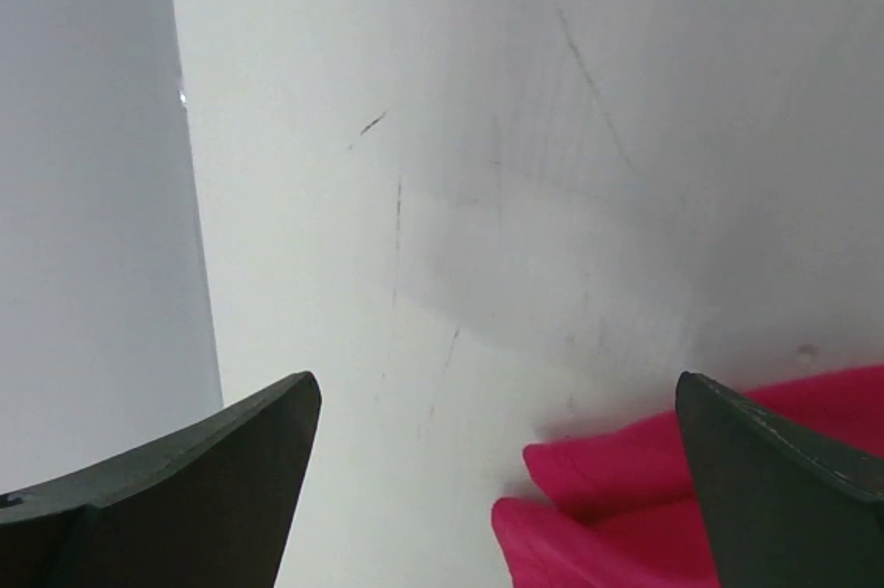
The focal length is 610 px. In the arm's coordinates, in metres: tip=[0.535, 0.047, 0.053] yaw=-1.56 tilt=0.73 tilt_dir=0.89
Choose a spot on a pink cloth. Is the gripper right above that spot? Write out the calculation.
Pink cloth: pixel (610, 565)
Going straight down, the gripper lands at: (566, 329)
Error right in the image: about 0.029 m
Error up in the image: about -0.054 m
Image right, in the arm's axes = (cos(yaw), sin(yaw)) = (cos(-1.56), sin(-1.56)) = (0.011, -1.000)
Image up, in the arm's axes = (-sin(yaw), cos(yaw)) = (1.000, 0.011)
Move = error right * image right + error up * image up = 0.029 * (0.011, -1.000) + (-0.054) * (1.000, 0.011) = (-0.054, -0.030) m
Target = tip + move = (0.535, 0.047) + (-0.054, -0.030) = (0.481, 0.017) m
Length of the move = sqrt((-0.054)^2 + (-0.030)^2) = 0.062 m
Lined up (within 0.02 m)? 0.062 >= 0.02, so no
